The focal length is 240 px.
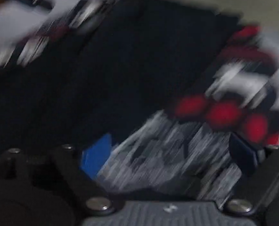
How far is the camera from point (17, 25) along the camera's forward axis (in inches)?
16.83

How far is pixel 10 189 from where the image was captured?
62mm

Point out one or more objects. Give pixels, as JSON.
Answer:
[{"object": "garment", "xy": [78, 81]}]

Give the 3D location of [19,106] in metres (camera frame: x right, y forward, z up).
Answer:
(-0.158, 0.286, 0.003)

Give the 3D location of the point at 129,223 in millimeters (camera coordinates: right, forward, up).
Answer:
(-3, 55, -28)

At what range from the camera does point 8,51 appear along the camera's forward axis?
35.7cm

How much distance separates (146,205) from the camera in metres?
0.06

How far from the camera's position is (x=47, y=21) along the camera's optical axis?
43.2 centimetres

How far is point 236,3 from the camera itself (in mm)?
506

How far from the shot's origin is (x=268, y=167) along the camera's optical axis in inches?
2.93

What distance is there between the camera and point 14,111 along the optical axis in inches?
11.03
